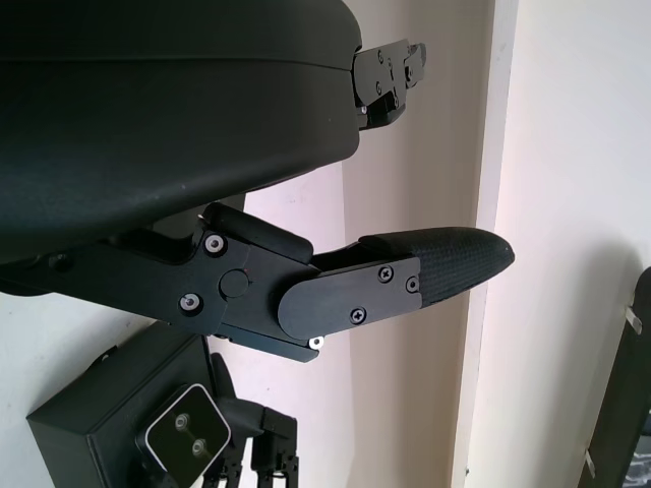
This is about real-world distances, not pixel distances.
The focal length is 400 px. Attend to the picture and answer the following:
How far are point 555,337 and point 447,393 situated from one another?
9.9 cm

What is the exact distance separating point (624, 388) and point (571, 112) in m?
0.198

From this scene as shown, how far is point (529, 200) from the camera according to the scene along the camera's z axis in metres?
0.251

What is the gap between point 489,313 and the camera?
0.289 metres

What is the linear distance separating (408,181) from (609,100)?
121 mm

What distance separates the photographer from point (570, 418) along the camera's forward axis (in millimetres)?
314

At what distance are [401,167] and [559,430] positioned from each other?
0.251m

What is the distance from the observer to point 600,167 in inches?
9.29

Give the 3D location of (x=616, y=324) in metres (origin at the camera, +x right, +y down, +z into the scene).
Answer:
(0.203, 0.057, 0.275)

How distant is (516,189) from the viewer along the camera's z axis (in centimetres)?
25.0

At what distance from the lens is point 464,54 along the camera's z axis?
0.759 ft

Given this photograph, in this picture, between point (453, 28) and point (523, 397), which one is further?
point (523, 397)

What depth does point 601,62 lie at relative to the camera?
216 mm

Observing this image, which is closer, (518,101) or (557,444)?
(518,101)

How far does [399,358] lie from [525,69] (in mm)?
229

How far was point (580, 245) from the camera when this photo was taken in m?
0.257

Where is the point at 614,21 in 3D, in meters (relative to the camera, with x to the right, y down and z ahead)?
(0.152, -0.116, 0.208)

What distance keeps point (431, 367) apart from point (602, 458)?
5.65 inches

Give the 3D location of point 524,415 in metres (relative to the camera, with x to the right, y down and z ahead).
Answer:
(0.161, 0.140, 0.321)

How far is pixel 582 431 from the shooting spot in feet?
1.040
